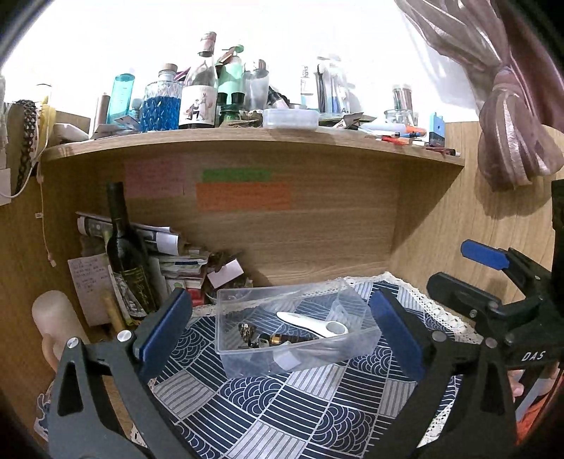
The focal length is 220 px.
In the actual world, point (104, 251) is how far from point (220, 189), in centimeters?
Around 27.5cm, point to point.

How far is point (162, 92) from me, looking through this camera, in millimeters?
Looks like 220mm.

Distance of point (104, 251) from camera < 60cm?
Yep

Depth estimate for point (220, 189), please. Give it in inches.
Roughly 17.7in from the viewpoint.

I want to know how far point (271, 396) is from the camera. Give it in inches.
I'd say 9.5in.

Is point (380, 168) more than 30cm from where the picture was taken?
Yep

